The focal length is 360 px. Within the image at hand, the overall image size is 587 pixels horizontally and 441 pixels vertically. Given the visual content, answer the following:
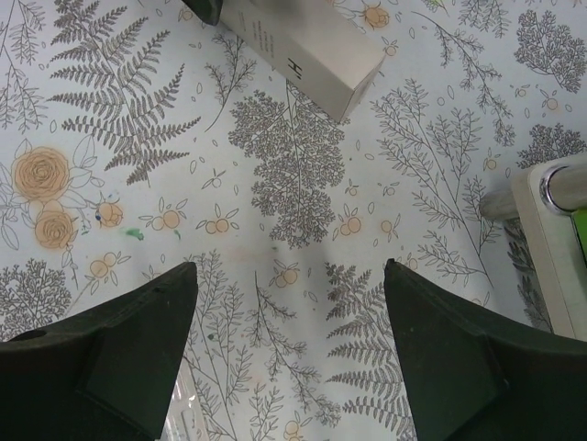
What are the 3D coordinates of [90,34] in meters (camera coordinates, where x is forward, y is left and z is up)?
(0.267, 0.153, 0.142)

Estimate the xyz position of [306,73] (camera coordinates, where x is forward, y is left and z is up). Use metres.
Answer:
(0.240, -0.009, 0.101)

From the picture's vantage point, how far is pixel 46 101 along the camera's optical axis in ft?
0.855

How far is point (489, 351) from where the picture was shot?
70 mm

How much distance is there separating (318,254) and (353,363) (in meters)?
0.082

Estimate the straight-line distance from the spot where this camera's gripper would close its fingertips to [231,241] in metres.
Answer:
0.118

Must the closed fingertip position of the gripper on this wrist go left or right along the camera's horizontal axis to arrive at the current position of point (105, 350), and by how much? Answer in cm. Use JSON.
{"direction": "left", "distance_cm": 3.9}

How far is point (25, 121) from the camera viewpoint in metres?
0.258

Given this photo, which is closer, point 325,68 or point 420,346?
point 420,346

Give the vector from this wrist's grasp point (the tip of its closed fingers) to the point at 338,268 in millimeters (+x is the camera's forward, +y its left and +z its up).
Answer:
(112, -34, -13)

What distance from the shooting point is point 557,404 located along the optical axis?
0.055 meters

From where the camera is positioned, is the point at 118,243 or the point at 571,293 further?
the point at 118,243

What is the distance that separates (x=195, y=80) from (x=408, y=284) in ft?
0.741

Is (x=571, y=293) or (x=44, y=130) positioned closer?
(x=571, y=293)

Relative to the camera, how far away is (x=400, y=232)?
267 mm

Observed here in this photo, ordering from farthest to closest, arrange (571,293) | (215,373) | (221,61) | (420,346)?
(221,61)
(215,373)
(571,293)
(420,346)

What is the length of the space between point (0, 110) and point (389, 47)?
0.293 m

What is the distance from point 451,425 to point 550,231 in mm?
167

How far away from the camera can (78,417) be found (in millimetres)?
69

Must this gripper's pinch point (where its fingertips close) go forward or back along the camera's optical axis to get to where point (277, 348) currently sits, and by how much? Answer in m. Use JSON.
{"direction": "forward", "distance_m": 0.105}

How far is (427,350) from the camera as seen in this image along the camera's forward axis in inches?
3.99

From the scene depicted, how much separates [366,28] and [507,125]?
134mm

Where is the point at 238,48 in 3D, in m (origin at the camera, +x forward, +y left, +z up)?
(0.272, 0.042, 0.134)

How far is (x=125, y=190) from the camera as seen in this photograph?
258 millimetres

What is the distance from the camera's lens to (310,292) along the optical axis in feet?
0.850

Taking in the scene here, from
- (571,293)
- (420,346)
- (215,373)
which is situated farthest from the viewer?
(215,373)

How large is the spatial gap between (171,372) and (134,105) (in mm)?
215
